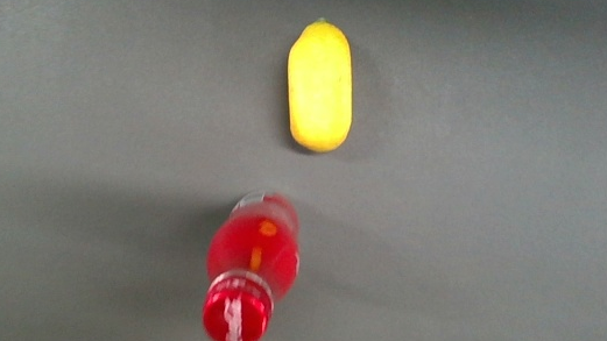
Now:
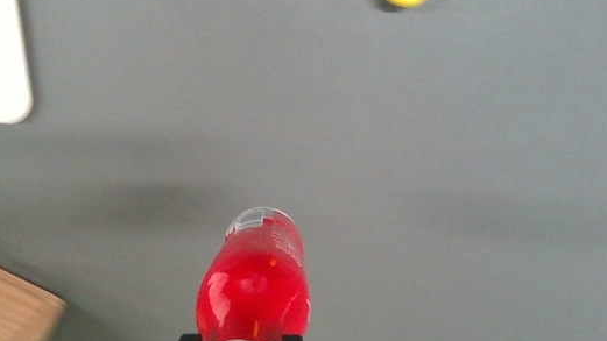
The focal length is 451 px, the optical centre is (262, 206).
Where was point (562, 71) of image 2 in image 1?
[547, 267]
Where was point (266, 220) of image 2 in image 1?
moved
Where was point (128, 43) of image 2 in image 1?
out of view
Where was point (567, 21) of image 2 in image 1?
[554, 198]
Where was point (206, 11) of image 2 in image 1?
[29, 113]
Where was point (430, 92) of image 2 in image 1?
[350, 271]
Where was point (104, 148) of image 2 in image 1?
out of view
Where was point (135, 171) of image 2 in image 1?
out of view
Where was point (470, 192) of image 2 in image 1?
out of view
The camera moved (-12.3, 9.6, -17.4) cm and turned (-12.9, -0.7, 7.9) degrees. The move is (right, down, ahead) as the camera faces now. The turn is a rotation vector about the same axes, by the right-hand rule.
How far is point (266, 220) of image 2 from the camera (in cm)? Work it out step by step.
Match in image 1: it moved, so can't triangulate
Depth by eye ≈ 25.9 cm
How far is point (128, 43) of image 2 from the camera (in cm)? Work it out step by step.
Match in image 1: out of view, so can't triangulate
Depth by eye ≈ 50.5 cm
